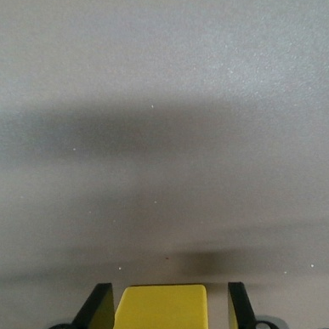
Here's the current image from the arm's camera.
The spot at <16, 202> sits 19.6cm from the camera.
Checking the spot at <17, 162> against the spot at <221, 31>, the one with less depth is the spot at <221, 31>.
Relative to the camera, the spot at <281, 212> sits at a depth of 18.0cm.
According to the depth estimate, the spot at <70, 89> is 18.0cm from the camera.
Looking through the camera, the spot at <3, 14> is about 17.6cm away.
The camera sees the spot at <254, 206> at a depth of 18.1cm.
